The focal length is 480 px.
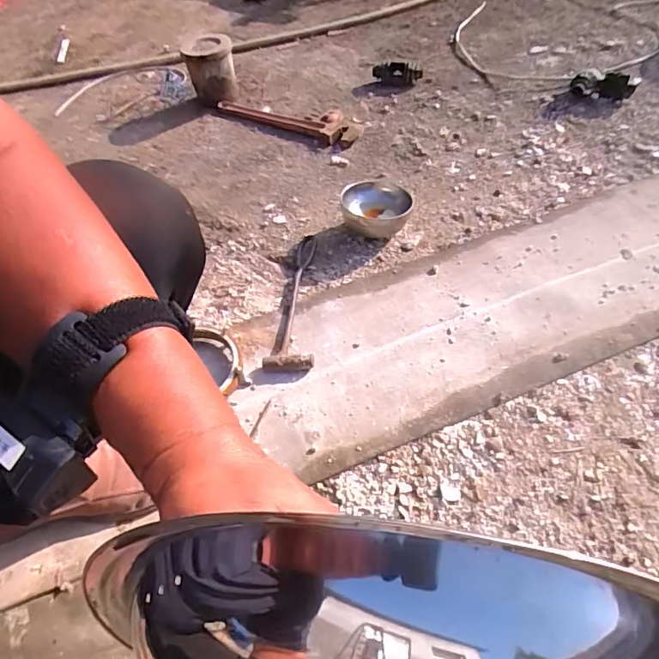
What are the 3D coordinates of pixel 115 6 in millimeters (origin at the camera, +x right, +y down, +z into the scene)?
(-928, -1400, 2091)

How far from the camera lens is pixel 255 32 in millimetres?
1631

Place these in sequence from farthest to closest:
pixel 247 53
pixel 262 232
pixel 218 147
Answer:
pixel 247 53, pixel 218 147, pixel 262 232

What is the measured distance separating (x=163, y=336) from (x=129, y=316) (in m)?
0.020

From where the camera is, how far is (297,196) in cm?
102.7

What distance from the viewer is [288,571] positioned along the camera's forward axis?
6.91 inches

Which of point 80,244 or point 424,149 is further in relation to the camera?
point 424,149

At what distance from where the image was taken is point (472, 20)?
130.0 cm

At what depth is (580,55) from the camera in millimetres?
1127

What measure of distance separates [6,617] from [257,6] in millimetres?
2008

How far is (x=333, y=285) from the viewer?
83.2 centimetres

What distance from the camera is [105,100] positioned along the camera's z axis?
1.460 meters

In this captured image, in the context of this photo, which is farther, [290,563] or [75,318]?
[75,318]

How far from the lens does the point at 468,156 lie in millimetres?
995

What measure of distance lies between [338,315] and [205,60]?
94.5 cm

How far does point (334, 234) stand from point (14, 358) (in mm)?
700

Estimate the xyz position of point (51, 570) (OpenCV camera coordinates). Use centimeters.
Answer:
(-32.0, 27.8, 55.7)

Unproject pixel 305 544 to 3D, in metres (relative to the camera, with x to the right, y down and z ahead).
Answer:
(-0.008, 0.077, 0.173)

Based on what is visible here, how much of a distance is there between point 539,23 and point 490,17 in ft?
0.453

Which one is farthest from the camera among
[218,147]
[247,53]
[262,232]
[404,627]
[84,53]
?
[84,53]

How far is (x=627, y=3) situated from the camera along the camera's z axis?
3.916ft

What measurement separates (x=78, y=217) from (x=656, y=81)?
1.206 meters

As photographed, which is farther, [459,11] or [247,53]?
[247,53]
